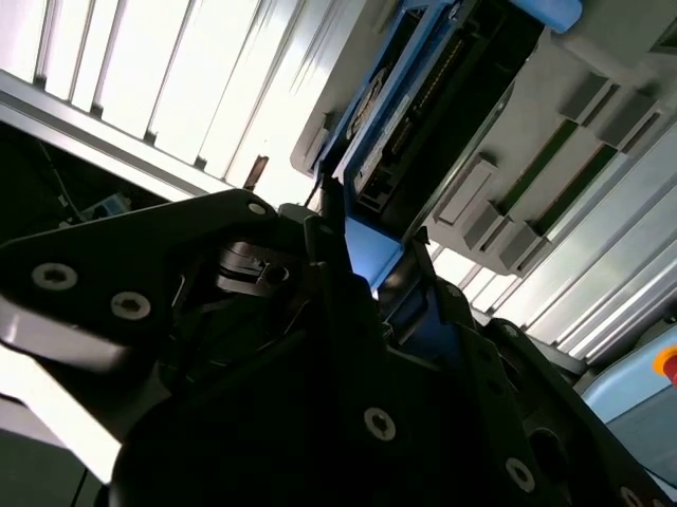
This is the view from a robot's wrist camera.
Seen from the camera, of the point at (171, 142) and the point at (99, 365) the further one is the point at (171, 142).
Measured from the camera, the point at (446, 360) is 96mm away.
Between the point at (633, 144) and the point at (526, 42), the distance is 212mm.
